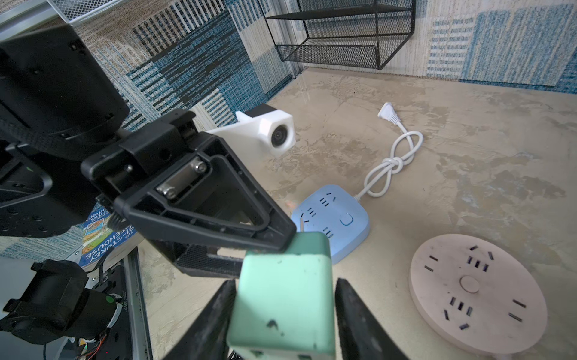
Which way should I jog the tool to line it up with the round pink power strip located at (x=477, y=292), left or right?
right
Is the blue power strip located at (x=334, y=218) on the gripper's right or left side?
right
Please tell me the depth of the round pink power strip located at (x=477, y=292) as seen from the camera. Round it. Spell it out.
nineteen centimetres
